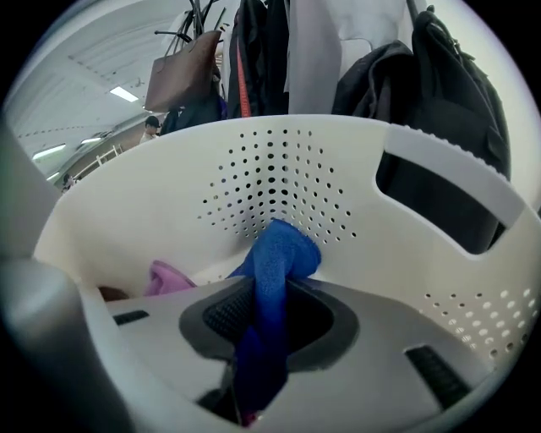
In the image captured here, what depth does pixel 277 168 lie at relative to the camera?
0.365 feet

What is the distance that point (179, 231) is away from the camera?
97 mm

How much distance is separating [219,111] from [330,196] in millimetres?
502

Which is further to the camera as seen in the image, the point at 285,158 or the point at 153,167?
the point at 285,158

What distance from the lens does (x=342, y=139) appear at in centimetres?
6.5

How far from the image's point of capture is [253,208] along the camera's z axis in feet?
0.418

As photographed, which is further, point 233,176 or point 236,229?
point 236,229

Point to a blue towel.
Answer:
(275, 262)

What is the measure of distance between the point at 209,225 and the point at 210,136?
0.242 feet

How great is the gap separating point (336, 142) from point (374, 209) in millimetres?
47

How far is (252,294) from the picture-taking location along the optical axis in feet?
0.306

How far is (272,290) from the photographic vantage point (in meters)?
0.094

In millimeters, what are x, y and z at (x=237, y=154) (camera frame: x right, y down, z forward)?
(-25, -49, 94)

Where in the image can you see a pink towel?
(165, 276)

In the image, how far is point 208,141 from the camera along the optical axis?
0.257ft

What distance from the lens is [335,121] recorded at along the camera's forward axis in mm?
63

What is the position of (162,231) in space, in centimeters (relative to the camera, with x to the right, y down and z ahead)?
(-8.9, 1.2, 8.8)

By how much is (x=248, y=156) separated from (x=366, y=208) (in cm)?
9.4

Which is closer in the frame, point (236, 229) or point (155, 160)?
point (155, 160)
